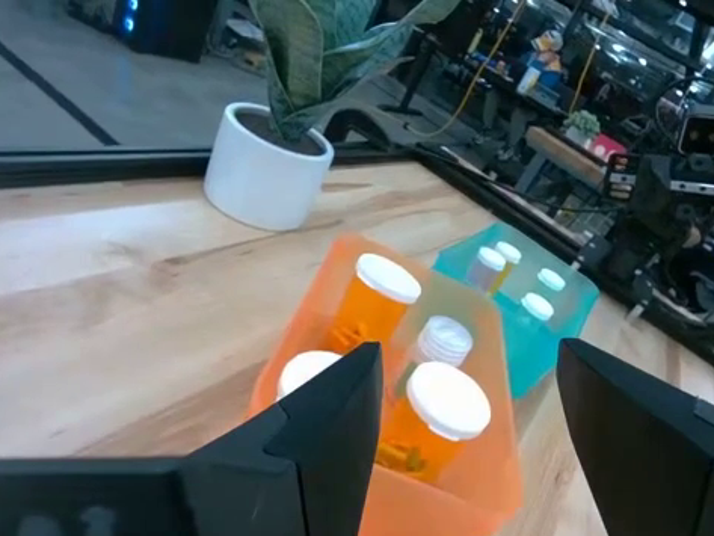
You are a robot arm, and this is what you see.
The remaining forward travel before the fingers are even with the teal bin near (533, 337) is 25.4 cm.
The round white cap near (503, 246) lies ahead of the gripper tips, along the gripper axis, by 38.4 cm.
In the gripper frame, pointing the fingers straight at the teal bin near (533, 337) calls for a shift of 7.7 cm to the right and 12.4 cm down.
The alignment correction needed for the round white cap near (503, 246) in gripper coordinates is 7.1 cm to the right and 8.7 cm down.
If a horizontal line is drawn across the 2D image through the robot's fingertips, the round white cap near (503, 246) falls above it.
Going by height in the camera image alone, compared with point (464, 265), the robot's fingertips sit lower.
